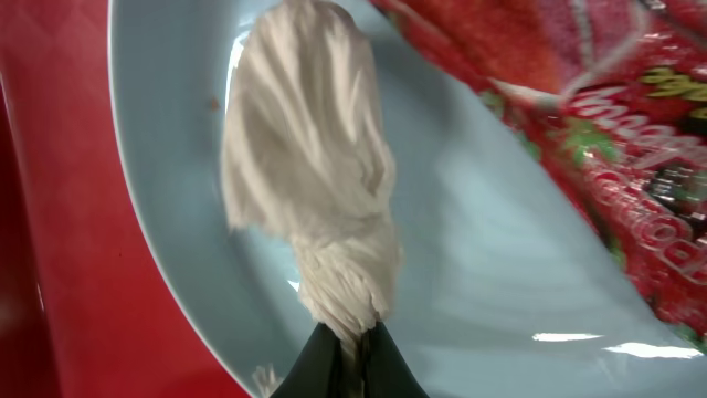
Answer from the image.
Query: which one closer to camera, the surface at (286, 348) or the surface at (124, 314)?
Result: the surface at (286, 348)
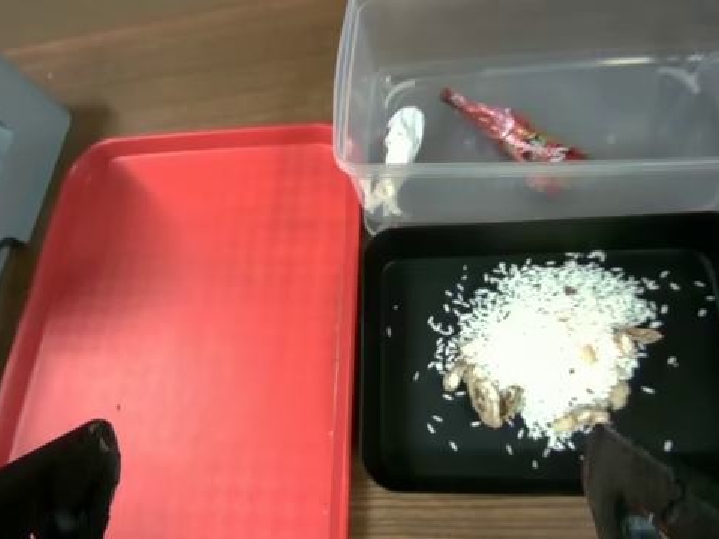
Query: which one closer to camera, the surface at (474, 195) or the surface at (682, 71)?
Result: the surface at (474, 195)
